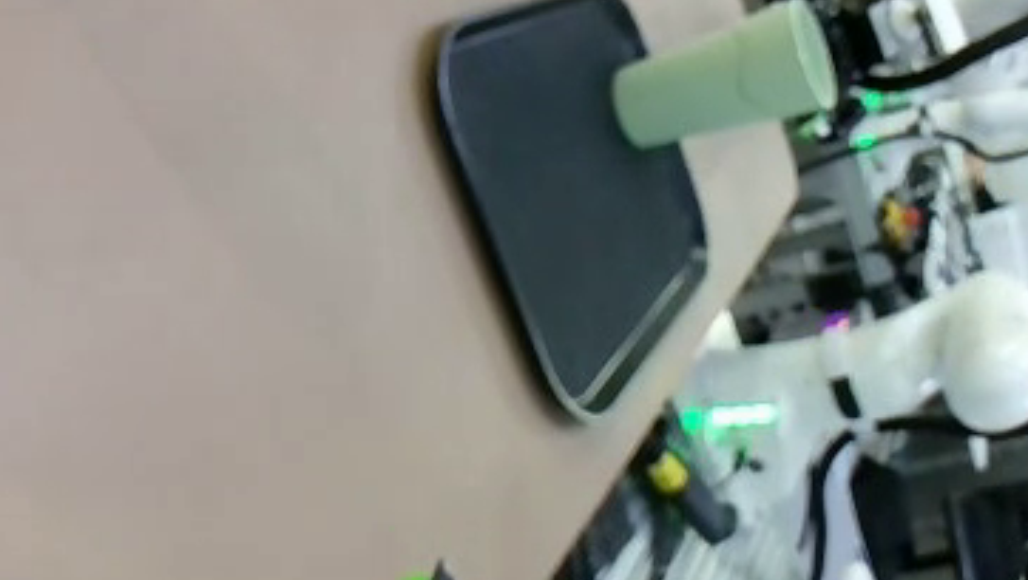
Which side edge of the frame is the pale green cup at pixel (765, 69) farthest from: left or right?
Left
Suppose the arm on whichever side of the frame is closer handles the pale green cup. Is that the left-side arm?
No
